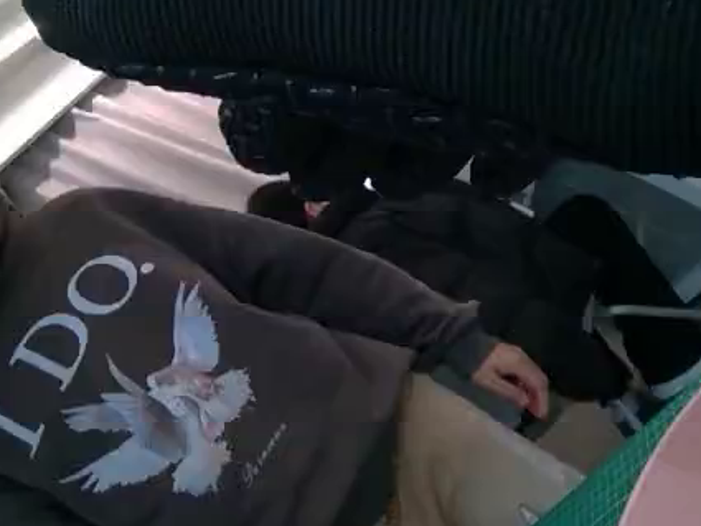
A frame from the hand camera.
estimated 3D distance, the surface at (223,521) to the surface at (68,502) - 14.3 centimetres
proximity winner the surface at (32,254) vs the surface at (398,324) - The surface at (32,254)
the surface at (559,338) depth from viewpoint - 123.8 centimetres
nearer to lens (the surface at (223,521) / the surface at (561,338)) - The surface at (223,521)
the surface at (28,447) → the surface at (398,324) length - 41.5 centimetres
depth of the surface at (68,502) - 60.1 centimetres
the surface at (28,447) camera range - 60.3 centimetres
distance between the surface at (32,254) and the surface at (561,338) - 92.5 centimetres
